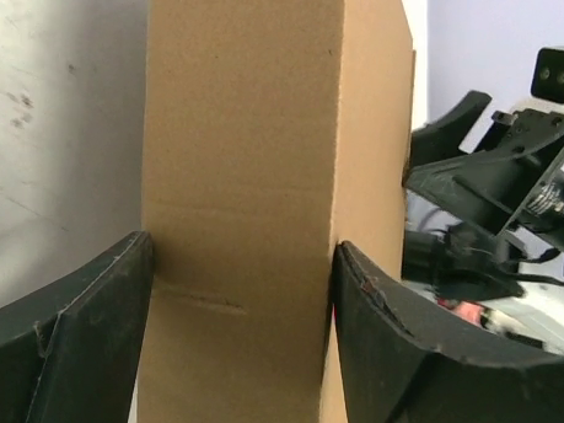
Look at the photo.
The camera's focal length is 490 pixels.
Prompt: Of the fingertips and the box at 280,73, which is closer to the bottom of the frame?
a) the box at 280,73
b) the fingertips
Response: b

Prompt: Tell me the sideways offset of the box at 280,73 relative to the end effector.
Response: 1.0cm to the right

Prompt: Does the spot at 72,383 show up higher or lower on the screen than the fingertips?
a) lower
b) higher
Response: a

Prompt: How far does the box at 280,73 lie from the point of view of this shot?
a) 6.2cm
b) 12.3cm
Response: b

